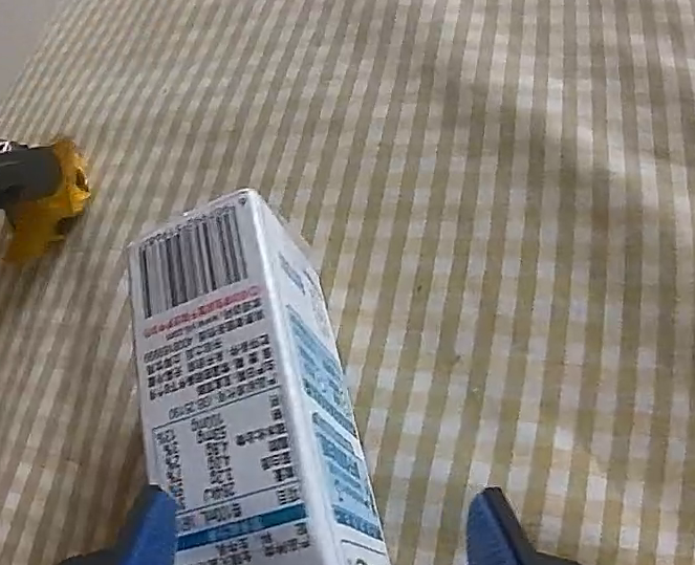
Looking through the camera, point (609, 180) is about 7.2 in away.
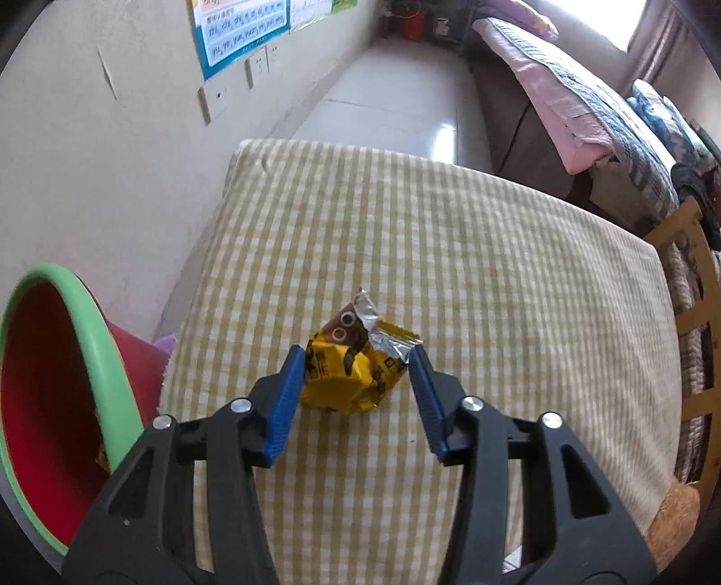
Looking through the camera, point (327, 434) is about 4.8 in away.
